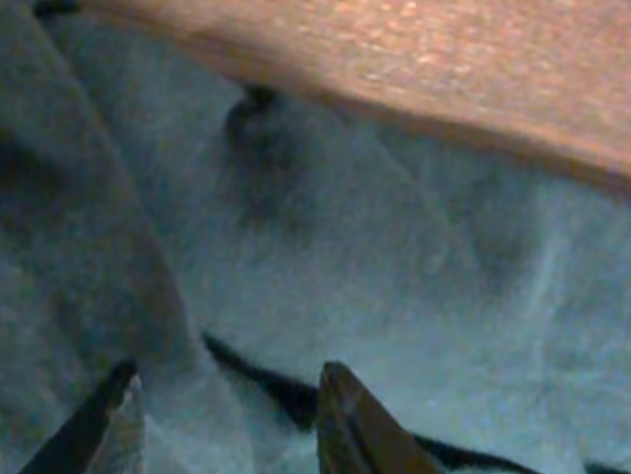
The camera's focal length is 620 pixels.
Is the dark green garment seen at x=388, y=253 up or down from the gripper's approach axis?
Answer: Down.
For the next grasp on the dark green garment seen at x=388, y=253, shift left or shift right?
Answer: Right.
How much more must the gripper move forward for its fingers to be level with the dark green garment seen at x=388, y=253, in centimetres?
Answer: About 7.1 centimetres.
